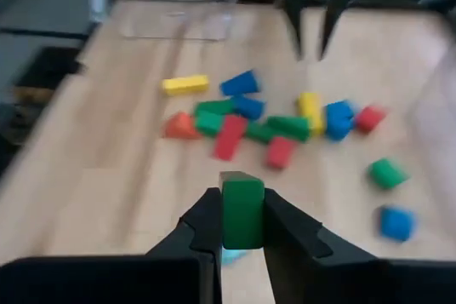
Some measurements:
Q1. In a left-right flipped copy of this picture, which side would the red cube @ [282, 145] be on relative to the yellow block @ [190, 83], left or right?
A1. left

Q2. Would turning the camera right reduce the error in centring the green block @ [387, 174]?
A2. yes

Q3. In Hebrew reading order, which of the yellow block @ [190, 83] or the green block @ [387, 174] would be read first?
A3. the green block

